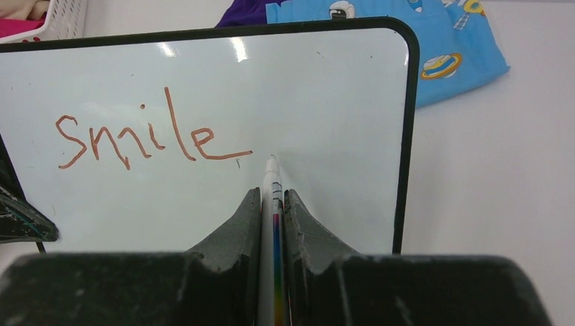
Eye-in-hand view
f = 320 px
From the lens, pixel (246, 94) is about 19.3 cm away.
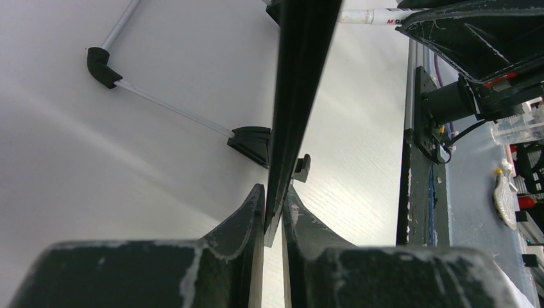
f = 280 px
From the lens, pixel (109, 158) is about 15.6 cm away.
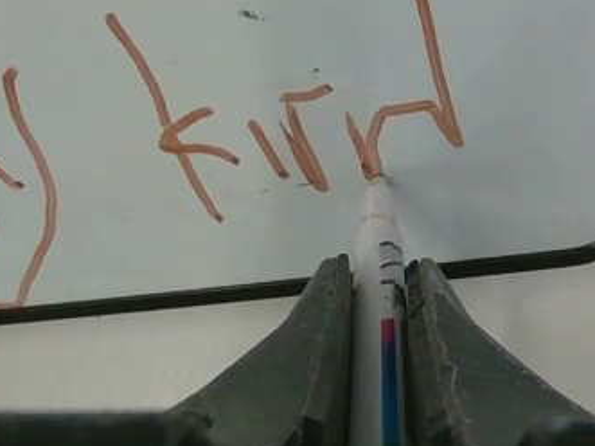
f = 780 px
From the lens, pixel (586, 189) is about 18.7 cm away.
